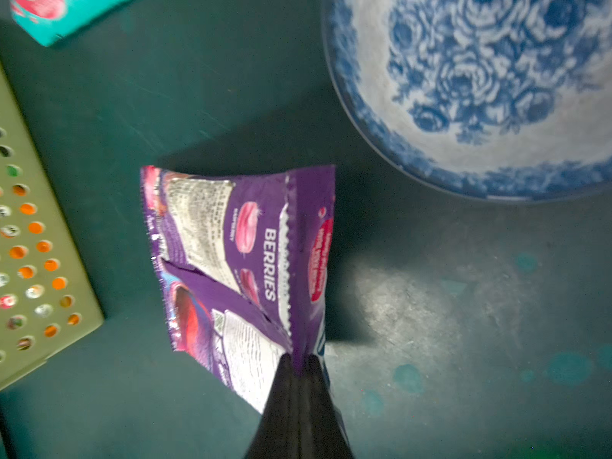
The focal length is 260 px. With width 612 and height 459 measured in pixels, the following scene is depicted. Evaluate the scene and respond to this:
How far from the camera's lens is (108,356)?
23.1 centimetres

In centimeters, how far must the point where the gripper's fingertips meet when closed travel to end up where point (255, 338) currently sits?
3.0

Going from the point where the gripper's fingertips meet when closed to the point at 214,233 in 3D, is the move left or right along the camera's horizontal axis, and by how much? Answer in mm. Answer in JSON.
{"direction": "left", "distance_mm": 36}

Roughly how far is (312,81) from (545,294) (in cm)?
15.6

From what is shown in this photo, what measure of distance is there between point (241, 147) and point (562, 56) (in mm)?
154

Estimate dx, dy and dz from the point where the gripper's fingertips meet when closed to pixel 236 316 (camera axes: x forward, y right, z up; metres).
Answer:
(0.029, -0.030, 0.009)

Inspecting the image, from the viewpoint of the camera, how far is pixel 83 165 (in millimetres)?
199

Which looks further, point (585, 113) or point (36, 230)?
point (36, 230)

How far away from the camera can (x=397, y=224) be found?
144mm

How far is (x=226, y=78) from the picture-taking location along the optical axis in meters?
0.15

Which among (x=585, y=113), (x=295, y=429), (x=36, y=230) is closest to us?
(x=295, y=429)

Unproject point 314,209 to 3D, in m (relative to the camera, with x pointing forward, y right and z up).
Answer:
(0.089, 0.003, 0.007)

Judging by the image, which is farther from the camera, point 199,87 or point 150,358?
point 150,358

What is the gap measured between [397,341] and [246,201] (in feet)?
0.39

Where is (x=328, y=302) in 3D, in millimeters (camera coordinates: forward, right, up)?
(163, 14, -42)

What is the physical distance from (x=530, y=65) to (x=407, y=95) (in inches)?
1.90

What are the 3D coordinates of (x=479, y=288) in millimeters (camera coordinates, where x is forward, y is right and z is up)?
(139, 90, -28)

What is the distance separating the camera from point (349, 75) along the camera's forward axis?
0.10 m

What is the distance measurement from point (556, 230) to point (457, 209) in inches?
1.67

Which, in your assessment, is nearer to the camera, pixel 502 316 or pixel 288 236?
pixel 288 236

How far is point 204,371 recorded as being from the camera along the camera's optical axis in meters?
0.20

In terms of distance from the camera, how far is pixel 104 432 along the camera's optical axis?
0.25 m

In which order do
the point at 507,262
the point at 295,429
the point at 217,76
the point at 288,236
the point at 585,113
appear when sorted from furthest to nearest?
the point at 217,76, the point at 507,262, the point at 585,113, the point at 288,236, the point at 295,429

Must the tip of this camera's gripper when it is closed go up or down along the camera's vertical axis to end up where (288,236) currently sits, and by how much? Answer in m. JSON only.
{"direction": "up", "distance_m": 0.046}

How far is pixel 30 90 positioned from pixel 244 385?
0.28 m

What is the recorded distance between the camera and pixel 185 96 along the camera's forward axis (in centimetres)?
16.5

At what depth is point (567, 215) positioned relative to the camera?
124 mm
